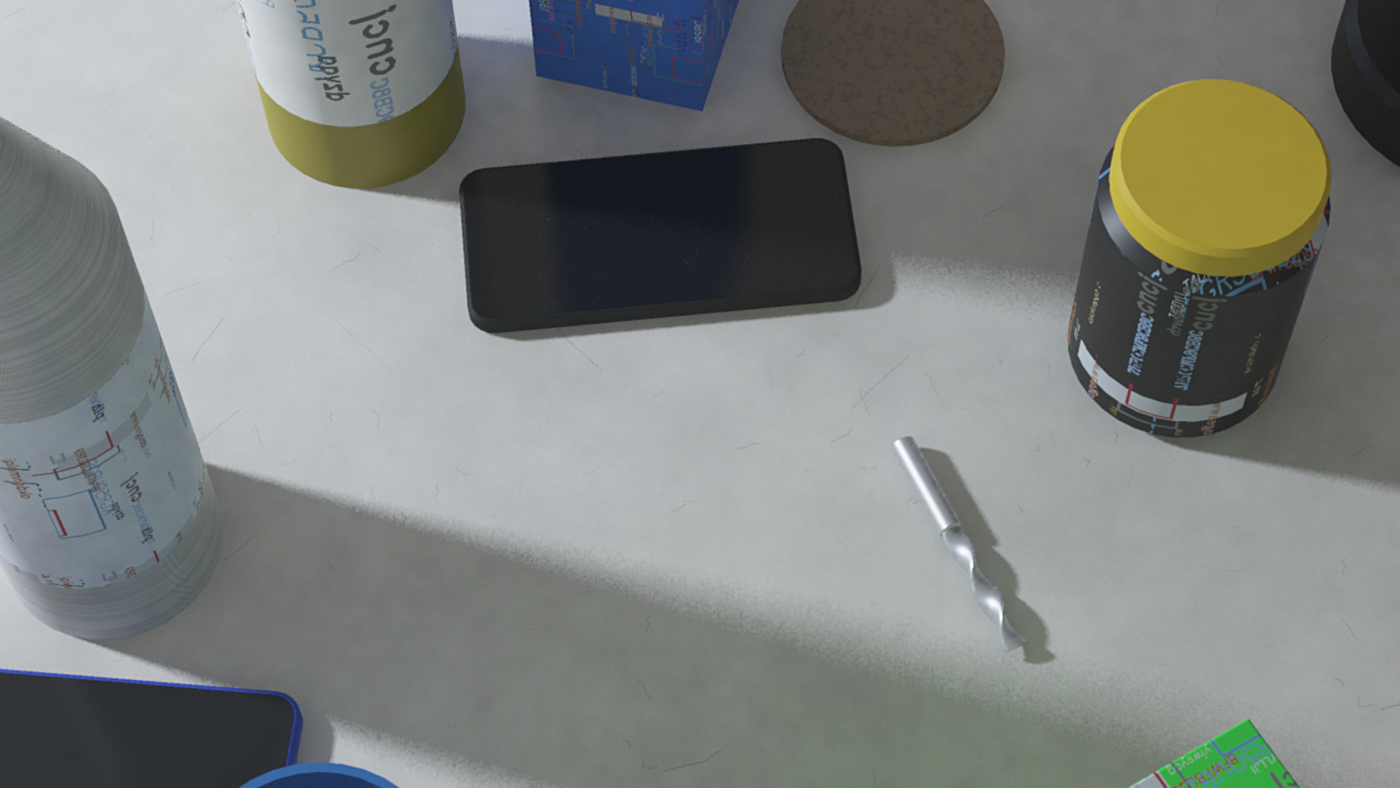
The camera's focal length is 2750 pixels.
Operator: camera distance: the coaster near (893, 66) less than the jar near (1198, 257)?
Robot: no
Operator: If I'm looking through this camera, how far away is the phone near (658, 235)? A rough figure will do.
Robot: The distance between the lens and the phone near (658, 235) is 101 centimetres.
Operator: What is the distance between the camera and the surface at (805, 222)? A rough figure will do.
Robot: From where the picture was taken, the surface at (805, 222) is about 101 centimetres away.
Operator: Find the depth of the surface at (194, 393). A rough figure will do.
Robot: The distance between the camera and the surface at (194, 393) comes out to 99 centimetres.
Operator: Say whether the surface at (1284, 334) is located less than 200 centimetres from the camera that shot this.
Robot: yes
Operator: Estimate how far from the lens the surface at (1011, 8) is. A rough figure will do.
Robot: The z-distance from the camera to the surface at (1011, 8) is 107 centimetres.
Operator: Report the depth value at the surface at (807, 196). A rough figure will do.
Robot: By my estimate, the surface at (807, 196) is 102 centimetres from the camera.
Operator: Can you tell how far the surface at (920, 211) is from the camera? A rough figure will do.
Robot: From the lens, the surface at (920, 211) is about 103 centimetres away.
